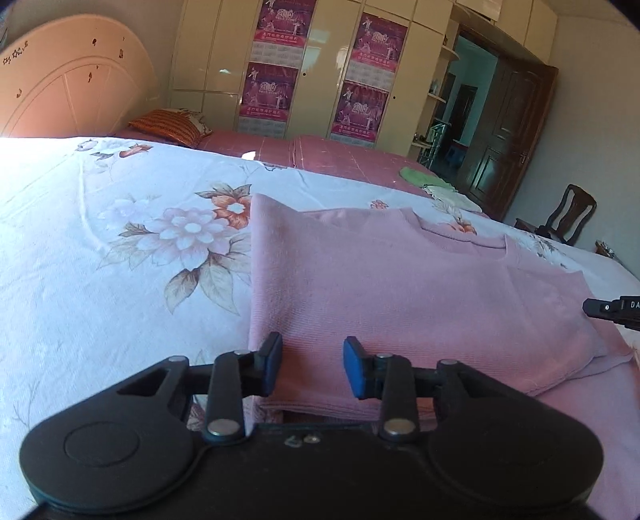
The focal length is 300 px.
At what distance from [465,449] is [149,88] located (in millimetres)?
2056

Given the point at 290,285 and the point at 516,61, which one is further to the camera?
the point at 516,61

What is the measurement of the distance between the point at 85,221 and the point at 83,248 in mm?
40

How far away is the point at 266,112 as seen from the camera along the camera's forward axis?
207.4cm

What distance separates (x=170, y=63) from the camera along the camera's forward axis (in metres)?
1.657

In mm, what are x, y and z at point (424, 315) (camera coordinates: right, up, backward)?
(78, -30, -199)

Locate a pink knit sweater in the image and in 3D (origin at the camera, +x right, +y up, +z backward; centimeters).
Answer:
[400,288], at (6.6, -1.2, -21.7)

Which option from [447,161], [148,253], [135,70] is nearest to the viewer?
[148,253]

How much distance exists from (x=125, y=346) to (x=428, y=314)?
194 mm

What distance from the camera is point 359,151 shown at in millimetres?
1700

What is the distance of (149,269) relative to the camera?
0.180 meters

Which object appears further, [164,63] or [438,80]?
[438,80]

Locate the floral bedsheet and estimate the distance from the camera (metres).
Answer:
[120,240], 0.195 metres

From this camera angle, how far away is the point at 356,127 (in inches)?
87.93

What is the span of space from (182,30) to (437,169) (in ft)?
13.511

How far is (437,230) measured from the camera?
13.27 inches

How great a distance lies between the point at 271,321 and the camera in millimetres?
165

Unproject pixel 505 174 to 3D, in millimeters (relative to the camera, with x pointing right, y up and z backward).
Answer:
(2042, 1040, -2560)

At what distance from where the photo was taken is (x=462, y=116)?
15.696 feet
